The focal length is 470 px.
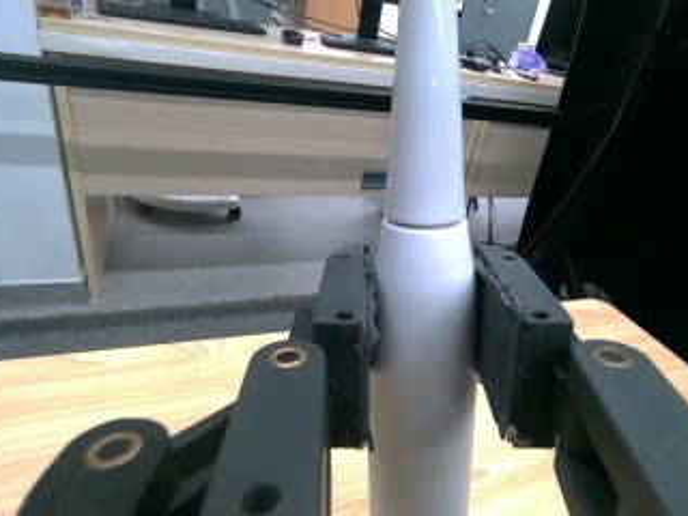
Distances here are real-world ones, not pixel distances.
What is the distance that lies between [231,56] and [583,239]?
1.116m

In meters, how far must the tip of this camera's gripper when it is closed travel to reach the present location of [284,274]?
1.466

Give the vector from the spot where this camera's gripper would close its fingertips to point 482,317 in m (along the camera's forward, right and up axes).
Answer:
(-0.019, 0.012, -0.005)

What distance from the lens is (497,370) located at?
0.279 ft

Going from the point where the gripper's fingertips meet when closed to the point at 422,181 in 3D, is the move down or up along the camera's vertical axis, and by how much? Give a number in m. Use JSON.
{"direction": "up", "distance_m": 0.022}

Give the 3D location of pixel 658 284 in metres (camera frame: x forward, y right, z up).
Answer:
(1.238, 0.876, -0.075)

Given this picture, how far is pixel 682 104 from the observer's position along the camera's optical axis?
3.784 ft

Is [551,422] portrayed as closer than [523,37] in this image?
Yes

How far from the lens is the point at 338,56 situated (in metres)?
1.227

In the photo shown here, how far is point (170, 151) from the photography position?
123.9cm

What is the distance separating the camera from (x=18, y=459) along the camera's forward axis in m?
0.316

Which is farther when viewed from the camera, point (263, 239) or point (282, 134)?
point (263, 239)

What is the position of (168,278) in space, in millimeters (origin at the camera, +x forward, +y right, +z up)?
(1453, -530, -63)

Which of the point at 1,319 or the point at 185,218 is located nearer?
the point at 1,319

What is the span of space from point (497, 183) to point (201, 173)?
0.992 m

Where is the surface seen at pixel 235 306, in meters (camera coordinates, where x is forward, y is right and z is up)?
(1.379, -0.313, -0.141)

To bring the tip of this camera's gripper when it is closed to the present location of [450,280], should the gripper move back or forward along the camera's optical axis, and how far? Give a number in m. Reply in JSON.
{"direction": "back", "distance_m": 0.021}

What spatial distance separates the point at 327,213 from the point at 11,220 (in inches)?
44.11

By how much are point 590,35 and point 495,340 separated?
1.329 m

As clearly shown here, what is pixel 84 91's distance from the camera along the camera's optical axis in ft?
3.618

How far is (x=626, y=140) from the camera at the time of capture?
3.955 feet

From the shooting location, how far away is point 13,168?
1120 millimetres

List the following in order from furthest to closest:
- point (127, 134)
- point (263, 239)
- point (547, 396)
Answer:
point (263, 239), point (127, 134), point (547, 396)

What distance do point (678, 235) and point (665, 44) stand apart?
0.484 metres

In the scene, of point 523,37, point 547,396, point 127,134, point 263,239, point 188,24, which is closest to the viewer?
point 547,396

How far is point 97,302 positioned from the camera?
1.319m

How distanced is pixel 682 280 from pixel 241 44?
1293mm
